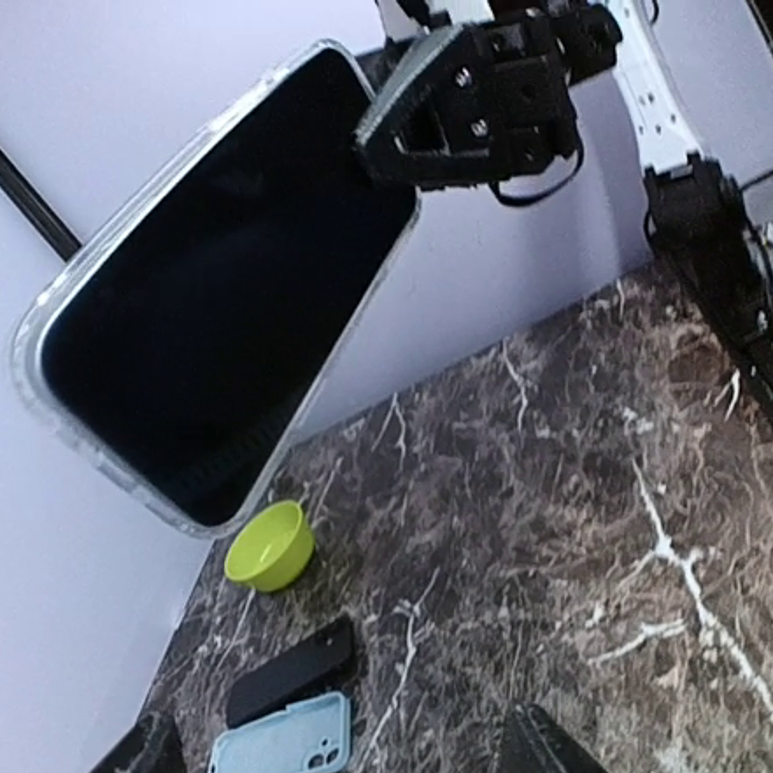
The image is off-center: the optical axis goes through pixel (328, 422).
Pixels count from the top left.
<question>Tell me the x, y, z offset in cm from the gripper's fingertips to the black phone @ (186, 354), along camera axes x right, y down, z forward.</question>
<answer>[-3.5, -6.9, 4.3]</answer>
